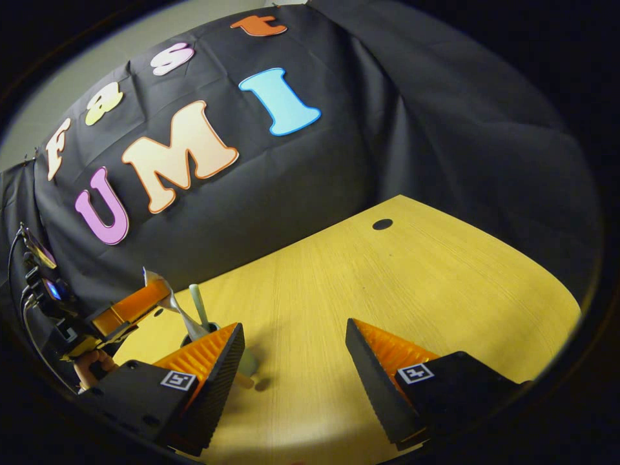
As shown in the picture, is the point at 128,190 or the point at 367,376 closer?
the point at 367,376

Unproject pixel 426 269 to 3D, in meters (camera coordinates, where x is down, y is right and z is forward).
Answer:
(0.067, 0.193, 0.297)

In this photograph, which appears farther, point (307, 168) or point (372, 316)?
point (307, 168)

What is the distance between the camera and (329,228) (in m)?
0.653

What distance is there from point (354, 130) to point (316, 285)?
54.3 centimetres

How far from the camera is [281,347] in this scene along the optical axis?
26.7 cm

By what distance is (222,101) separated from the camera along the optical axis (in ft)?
1.690

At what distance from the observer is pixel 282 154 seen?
1.941ft

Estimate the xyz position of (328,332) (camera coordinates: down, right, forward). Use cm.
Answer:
(16.3, 3.0, 26.7)

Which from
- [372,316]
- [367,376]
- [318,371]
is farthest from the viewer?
[372,316]

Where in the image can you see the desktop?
[427, 284]

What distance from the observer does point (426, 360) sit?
0.248ft

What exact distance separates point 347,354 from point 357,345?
0.458ft

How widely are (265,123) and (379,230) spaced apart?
0.496 meters

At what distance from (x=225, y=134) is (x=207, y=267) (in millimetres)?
540

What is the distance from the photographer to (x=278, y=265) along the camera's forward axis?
1.819ft

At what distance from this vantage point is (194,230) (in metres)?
0.640

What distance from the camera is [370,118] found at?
0.575 metres
